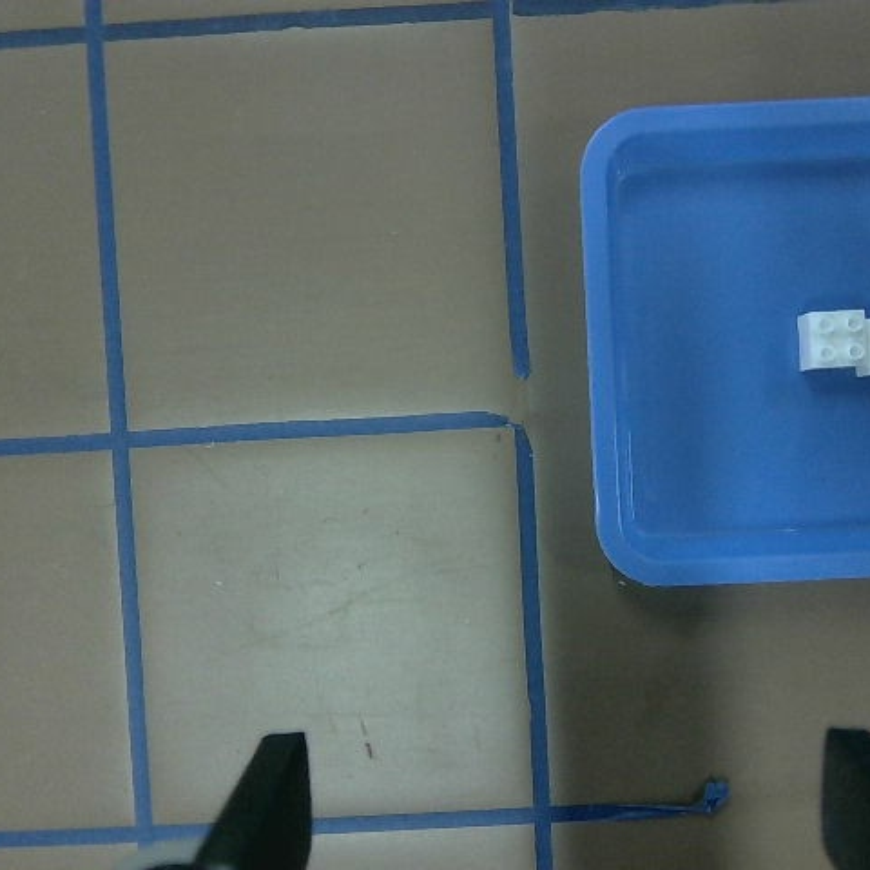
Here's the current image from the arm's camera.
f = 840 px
Do I correct left or right to get aligned with the blue tray @ (747, 470)?
A. left
B. right
B
Along the gripper's pointing direction, how far is the fingertip plane from the blue tray @ (747, 470)?
A. 33.8 cm
B. 56.9 cm
A
